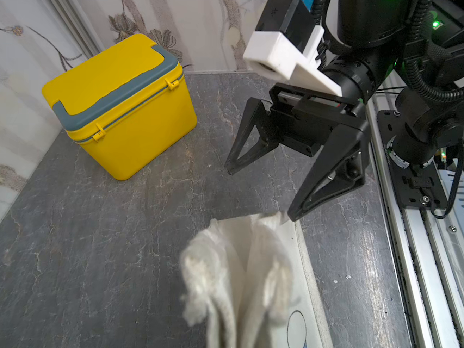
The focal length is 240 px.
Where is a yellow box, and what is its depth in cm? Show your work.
Location: (120, 102)
Edge pixels: (73, 140), (182, 70)
Apparent size = sqrt((182 - 73)^2 + (140 - 70)^2) = 130 px
Actual size: about 19.0 cm
Distance from the camera = focal length * actual size / apparent size = 240 * 19.0 / 130 = 35.1 cm
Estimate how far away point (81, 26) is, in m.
0.580
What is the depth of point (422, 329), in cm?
29.4
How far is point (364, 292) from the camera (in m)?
0.319
